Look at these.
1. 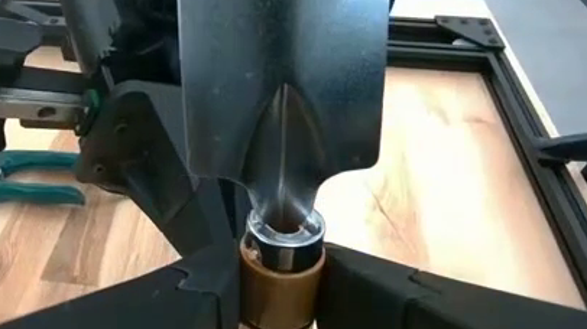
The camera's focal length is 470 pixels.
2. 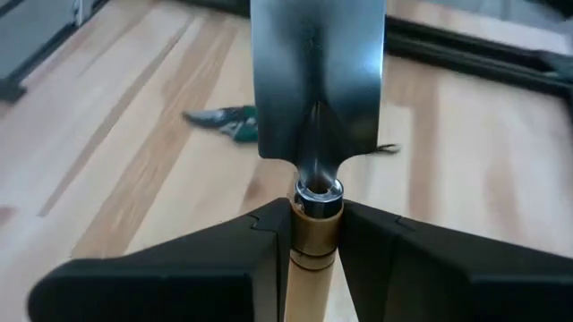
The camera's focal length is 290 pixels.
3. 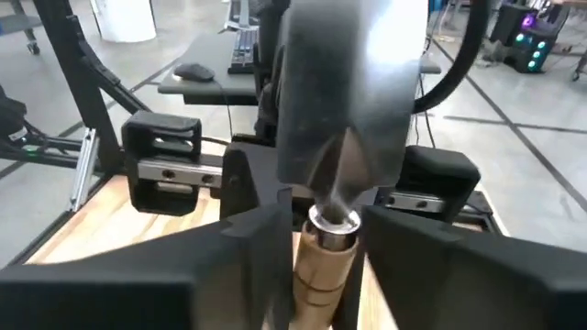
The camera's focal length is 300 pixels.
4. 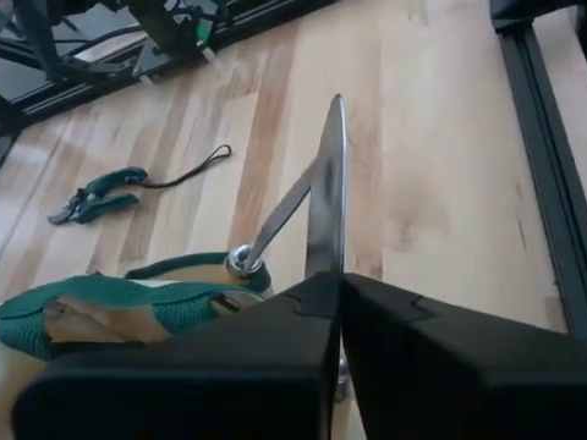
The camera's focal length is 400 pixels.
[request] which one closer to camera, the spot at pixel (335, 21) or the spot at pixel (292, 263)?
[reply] the spot at pixel (292, 263)
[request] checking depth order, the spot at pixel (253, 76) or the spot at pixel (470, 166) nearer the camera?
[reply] the spot at pixel (470, 166)
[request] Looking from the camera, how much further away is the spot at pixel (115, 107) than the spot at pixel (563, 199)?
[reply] 0.344m
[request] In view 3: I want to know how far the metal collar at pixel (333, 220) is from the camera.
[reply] 0.095m
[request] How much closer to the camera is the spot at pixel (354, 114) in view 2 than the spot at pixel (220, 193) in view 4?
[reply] 0.273m
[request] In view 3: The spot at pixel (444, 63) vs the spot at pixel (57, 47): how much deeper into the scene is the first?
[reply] 3.335m
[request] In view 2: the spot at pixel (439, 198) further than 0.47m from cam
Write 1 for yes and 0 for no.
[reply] 0
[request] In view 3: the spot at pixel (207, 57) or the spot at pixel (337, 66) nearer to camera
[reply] the spot at pixel (337, 66)
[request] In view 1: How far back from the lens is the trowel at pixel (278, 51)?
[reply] 0.092m
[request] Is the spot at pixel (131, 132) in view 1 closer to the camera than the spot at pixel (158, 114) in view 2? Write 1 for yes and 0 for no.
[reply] 1
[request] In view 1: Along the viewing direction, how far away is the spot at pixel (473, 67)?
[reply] 0.508m
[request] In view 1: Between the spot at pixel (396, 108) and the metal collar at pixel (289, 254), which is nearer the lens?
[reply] the metal collar at pixel (289, 254)
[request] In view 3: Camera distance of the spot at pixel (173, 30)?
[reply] 4.225m
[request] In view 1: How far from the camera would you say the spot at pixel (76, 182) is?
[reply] 0.351m
